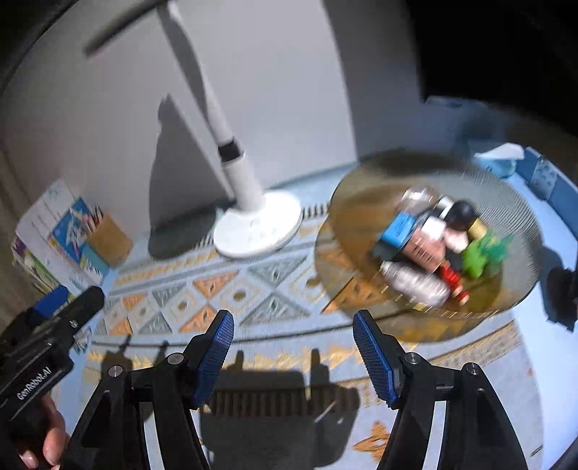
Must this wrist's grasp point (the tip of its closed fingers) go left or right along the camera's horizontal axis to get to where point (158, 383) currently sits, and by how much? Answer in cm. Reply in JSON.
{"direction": "left", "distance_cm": 4.3}

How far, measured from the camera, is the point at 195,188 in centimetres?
42.4

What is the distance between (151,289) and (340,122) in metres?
0.456

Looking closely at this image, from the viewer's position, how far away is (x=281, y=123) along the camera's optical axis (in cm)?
33.5

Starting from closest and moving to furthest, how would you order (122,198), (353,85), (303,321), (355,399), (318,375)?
(355,399), (318,375), (303,321), (353,85), (122,198)

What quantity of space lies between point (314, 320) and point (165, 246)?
369 mm

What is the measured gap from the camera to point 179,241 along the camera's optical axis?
1.390ft

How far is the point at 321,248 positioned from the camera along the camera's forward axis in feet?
0.994

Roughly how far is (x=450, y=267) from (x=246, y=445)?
0.276m

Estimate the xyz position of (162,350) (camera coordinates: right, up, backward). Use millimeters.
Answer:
(-183, -133, -259)

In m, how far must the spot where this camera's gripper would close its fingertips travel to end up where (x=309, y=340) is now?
0.108

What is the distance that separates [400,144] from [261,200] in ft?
0.958

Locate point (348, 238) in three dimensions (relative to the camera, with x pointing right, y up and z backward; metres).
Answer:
(0.064, 0.020, -0.243)

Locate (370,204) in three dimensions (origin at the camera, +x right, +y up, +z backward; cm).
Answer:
(11.2, 7.4, -29.6)

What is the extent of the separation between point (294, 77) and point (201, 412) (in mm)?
482

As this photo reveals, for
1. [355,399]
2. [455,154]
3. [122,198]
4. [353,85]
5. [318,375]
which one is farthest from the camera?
[122,198]

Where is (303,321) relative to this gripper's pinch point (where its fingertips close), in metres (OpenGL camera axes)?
(0.013, -0.035, -0.110)

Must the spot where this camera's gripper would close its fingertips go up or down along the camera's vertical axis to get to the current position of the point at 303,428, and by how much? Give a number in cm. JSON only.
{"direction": "down", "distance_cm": 12.2}

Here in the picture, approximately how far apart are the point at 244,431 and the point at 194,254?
304mm

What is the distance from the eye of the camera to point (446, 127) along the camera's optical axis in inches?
12.34

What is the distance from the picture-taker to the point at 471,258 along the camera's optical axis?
0.194 metres

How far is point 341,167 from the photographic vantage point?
0.399 m

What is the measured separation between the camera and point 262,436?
0.162 meters

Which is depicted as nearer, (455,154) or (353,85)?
(353,85)

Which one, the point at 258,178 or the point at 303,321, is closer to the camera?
the point at 303,321

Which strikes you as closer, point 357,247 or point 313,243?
point 357,247

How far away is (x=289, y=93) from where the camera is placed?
0.967 ft
